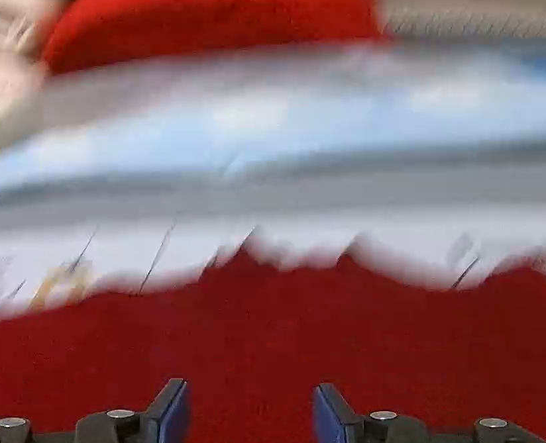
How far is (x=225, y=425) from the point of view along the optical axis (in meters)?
0.324

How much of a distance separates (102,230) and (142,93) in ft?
0.949

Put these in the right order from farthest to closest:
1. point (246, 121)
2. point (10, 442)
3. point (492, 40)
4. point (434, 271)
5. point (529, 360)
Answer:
point (492, 40) → point (246, 121) → point (434, 271) → point (529, 360) → point (10, 442)

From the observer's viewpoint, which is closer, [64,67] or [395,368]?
[395,368]

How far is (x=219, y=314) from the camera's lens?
40.8cm

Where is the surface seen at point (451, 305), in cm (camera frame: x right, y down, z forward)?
(14.4, 6.5, 37.7)

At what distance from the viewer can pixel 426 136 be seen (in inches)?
23.92

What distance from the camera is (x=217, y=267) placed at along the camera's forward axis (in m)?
0.464

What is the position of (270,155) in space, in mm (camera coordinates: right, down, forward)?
(-3, -86, 640)

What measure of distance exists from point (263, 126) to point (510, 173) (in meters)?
0.338

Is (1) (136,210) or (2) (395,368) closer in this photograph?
(2) (395,368)

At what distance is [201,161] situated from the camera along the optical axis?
657 mm

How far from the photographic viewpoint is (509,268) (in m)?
0.403

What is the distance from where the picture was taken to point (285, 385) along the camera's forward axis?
344 millimetres

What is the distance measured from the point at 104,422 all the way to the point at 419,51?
2.514 feet

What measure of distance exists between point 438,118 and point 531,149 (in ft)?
0.435

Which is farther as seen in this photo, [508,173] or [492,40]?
[492,40]

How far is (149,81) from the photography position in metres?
0.758

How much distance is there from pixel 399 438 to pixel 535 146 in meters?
0.607

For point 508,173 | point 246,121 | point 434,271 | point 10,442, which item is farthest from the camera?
point 246,121

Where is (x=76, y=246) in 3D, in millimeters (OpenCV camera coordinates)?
(-232, 26, 554)

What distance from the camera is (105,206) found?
61.9 centimetres

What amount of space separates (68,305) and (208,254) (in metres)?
0.153
